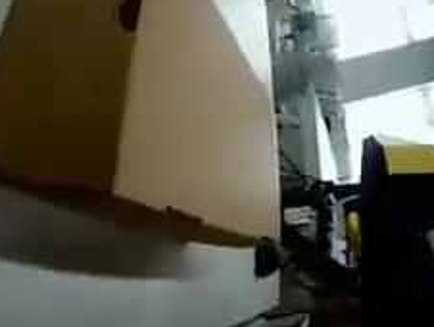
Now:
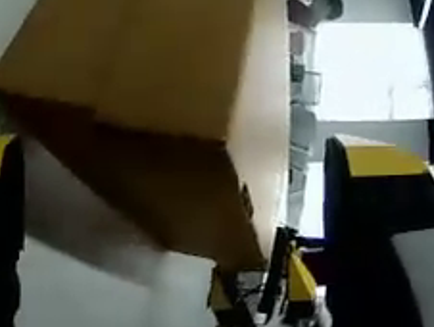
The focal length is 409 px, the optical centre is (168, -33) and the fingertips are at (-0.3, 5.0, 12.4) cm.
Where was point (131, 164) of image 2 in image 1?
[87, 201]
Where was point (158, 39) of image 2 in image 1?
[70, 109]
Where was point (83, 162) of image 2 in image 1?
[57, 198]
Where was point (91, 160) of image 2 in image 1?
[62, 196]
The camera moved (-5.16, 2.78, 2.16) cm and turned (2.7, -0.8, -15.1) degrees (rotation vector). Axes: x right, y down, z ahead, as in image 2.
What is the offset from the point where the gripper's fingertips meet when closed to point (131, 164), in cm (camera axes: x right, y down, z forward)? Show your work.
In image 1: (87, 201)
Lens distortion: too large to triangulate
Estimated depth: about 13.8 cm
Right of the camera: about -1.3 cm
Down from the camera: about 7.2 cm
Offset = (right, down, depth) - fingertips = (-1.3, 7.2, 13.8) - (-0.3, 5.0, 12.4) = (-1.0, 2.2, 1.4) cm
If I closed now, would that point be between the fingertips? no
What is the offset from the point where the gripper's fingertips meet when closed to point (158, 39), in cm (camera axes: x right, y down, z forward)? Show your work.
In image 1: (70, 109)
Lens distortion: too large to triangulate
Estimated depth: about 13.5 cm
Right of the camera = (x - centre x) * depth / focal length = (158 - 168) * 13.5 / 409 = -0.3 cm
Down from the camera = (y - centre y) * depth / focal length = (39 - (-33)) * 13.5 / 409 = 2.4 cm
Offset = (right, down, depth) - fingertips = (-0.3, 2.4, 13.5) - (-0.3, 5.0, 12.4) = (0.0, -2.6, 1.1) cm
If I closed now, would that point be between the fingertips? no
